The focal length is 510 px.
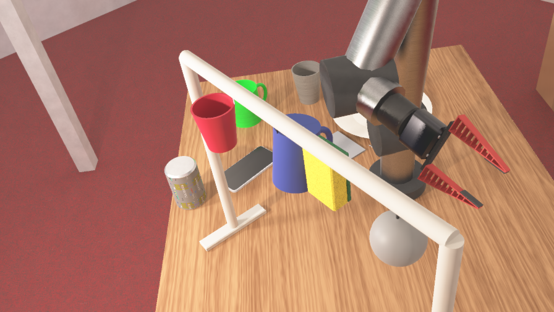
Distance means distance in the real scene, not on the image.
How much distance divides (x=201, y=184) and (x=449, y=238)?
76.9 cm

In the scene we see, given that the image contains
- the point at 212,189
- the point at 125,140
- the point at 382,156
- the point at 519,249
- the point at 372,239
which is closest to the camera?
the point at 372,239

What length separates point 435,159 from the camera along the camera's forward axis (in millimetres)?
1217

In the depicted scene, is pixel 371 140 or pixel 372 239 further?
pixel 371 140

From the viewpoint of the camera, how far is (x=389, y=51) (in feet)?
2.587

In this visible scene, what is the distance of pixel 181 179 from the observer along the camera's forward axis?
1.132m

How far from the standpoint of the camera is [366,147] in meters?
1.282

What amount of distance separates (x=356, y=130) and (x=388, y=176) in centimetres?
23.3

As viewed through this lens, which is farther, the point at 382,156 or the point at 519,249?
the point at 382,156

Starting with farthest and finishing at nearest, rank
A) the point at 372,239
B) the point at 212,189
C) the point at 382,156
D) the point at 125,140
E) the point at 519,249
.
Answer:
the point at 125,140 → the point at 212,189 → the point at 382,156 → the point at 519,249 → the point at 372,239

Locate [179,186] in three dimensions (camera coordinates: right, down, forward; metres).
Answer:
(-0.218, 0.067, 1.144)

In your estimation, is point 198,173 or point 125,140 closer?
point 198,173

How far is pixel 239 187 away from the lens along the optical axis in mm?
1223

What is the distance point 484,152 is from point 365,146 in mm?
581

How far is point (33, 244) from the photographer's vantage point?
2163 millimetres

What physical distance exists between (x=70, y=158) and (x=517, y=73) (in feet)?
7.611

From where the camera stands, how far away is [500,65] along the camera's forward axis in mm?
2694

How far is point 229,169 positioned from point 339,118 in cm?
32.9

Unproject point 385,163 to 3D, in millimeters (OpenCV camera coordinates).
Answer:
(234, 17, 1104)

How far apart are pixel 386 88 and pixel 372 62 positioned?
1.84 inches

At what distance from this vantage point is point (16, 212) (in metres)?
2.334

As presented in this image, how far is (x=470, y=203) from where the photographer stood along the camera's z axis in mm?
727

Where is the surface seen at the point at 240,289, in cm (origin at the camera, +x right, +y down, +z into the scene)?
(-7.3, 26.4, 101.3)
